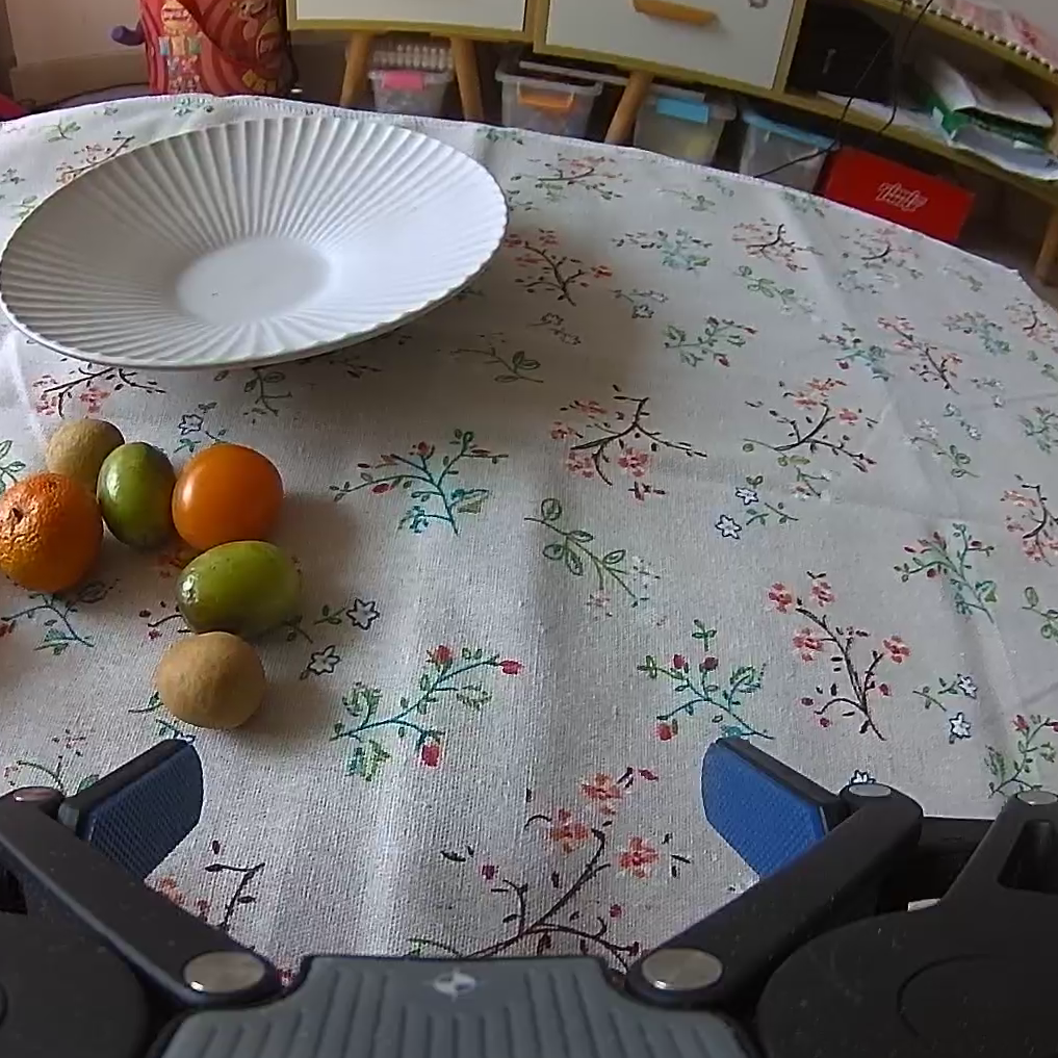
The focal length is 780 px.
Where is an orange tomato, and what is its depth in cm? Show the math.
Pixel: (229, 493)
Endpoints: (172, 502), (282, 485)
Size in pixels = √((282 − 172)² + (502 − 485)²) = 111 px
True size ≈ 3.3 cm
Distance from the camera = focal length × true size / size in pixels = 780 × 3.3 / 111 = 23.2 cm
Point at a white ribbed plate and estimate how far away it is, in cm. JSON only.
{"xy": [263, 239], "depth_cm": 32.9}
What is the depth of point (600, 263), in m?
0.35
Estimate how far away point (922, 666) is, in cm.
22.0
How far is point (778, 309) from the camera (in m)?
0.34
